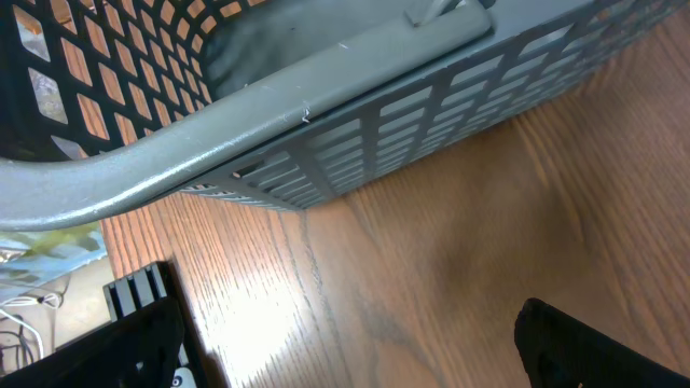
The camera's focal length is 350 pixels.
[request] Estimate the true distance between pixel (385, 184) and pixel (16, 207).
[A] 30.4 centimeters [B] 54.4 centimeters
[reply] A
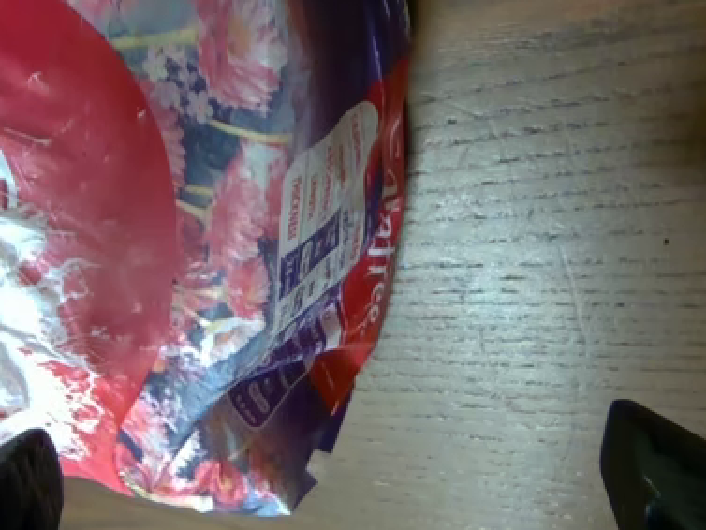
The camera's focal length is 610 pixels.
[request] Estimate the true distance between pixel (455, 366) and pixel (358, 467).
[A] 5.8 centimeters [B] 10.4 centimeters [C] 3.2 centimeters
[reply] A
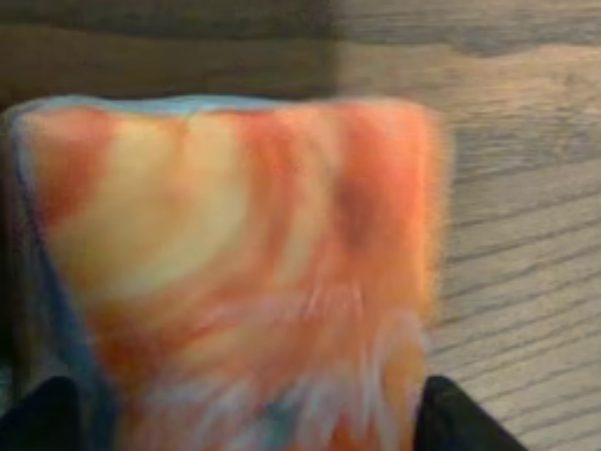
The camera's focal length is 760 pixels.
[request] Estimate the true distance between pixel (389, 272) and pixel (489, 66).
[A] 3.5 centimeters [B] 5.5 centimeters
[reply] B
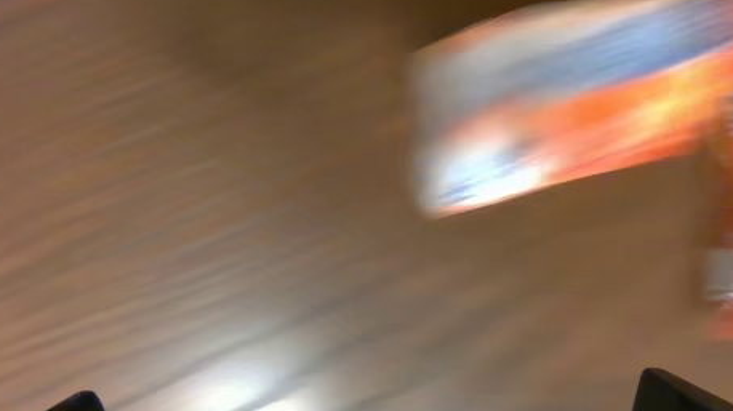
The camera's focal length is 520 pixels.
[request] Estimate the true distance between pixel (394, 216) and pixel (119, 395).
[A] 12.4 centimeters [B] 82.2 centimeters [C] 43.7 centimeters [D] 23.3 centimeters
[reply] A
